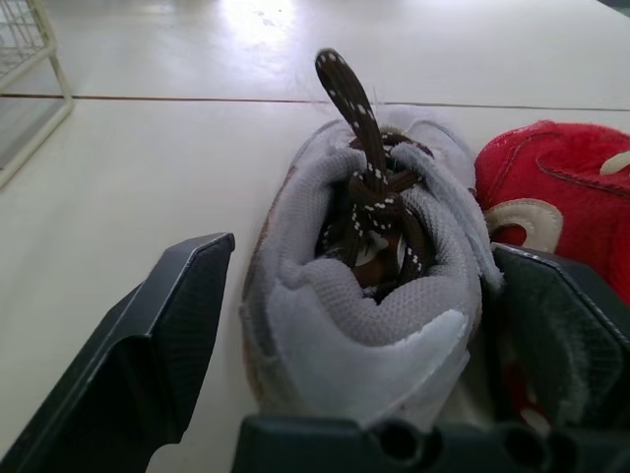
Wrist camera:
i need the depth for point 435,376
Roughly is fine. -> 70 millimeters
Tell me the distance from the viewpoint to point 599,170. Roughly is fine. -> 108 millimeters
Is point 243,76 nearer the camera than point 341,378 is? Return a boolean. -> false
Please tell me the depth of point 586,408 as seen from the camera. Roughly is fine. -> 63 millimeters
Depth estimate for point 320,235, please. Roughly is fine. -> 93 millimeters
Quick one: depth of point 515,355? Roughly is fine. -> 85 millimeters
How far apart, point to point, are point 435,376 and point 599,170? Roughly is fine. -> 85 millimeters
